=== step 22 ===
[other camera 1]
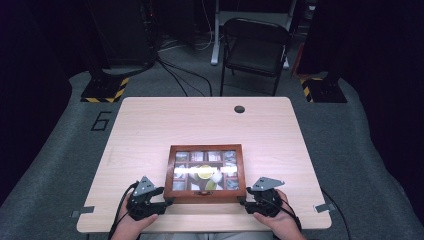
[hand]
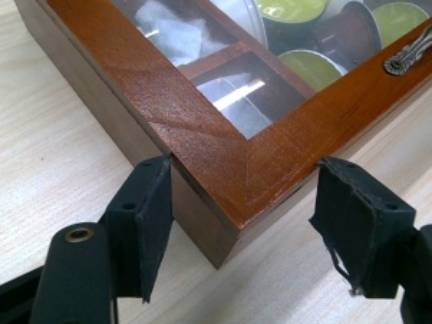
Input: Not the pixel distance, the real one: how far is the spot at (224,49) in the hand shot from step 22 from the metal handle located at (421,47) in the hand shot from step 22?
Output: 9.1 centimetres
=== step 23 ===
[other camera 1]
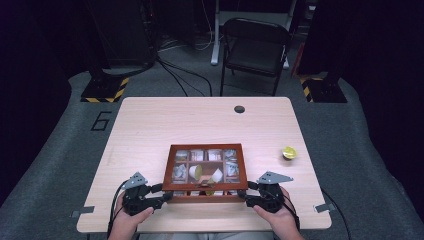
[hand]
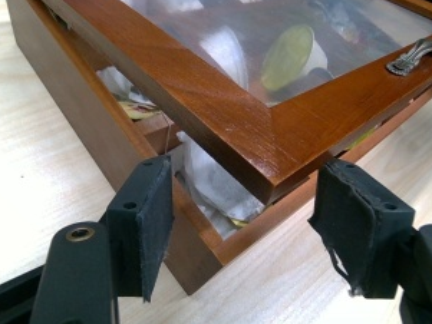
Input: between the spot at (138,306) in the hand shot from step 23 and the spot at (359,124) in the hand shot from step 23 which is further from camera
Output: the spot at (138,306) in the hand shot from step 23
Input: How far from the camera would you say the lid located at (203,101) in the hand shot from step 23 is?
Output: 9.0 centimetres
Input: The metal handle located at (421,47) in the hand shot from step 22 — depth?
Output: 14.3 centimetres
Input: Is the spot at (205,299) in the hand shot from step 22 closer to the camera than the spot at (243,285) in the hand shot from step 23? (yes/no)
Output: yes
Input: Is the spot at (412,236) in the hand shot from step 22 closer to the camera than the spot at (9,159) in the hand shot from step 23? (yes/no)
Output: yes
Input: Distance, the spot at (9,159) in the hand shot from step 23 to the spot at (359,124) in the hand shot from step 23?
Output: 16.3 centimetres
